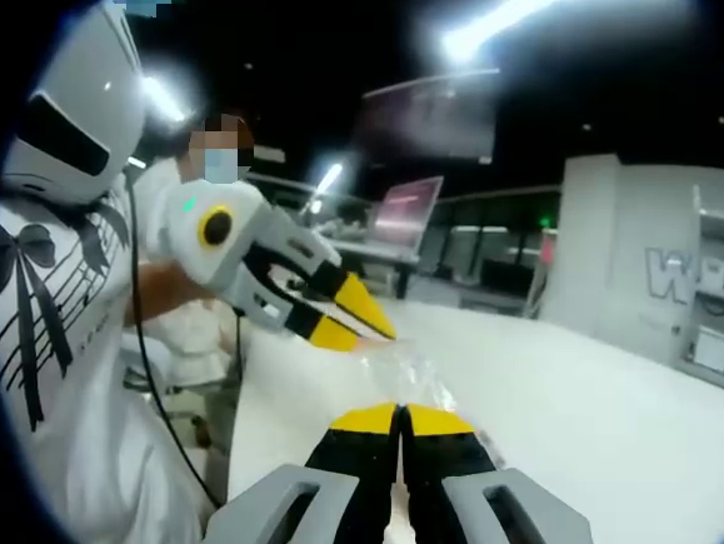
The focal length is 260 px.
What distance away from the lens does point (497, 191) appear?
12.946 feet

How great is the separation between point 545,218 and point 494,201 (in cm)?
100.9

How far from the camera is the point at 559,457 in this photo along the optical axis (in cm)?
13.2

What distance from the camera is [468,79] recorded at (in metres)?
0.64

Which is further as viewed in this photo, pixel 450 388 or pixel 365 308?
pixel 450 388

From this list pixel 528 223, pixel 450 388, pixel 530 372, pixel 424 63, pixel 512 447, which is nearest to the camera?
pixel 512 447

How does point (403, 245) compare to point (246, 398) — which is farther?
point (403, 245)

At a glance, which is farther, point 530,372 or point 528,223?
point 528,223

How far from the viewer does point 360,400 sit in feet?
0.69

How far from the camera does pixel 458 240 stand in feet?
14.95

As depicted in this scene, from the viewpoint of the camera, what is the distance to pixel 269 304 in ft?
0.61

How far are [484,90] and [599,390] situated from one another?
83.9 cm

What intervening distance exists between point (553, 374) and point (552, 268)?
10.992 ft

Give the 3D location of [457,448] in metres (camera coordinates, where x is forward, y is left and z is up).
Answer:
(0.067, -0.029, -0.057)

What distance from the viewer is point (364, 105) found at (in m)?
0.97

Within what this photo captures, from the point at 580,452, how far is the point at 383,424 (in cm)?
22.0

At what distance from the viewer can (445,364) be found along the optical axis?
33.8 cm

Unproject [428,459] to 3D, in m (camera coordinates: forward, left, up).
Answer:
(0.063, -0.018, -0.057)

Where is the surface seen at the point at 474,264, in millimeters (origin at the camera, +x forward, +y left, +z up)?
(4201, -1913, 137)

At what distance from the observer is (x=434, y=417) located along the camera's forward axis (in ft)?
0.30

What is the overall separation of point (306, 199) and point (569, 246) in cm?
440.3

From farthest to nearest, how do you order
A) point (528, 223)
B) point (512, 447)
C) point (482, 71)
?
point (528, 223)
point (482, 71)
point (512, 447)

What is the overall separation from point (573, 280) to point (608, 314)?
678 millimetres
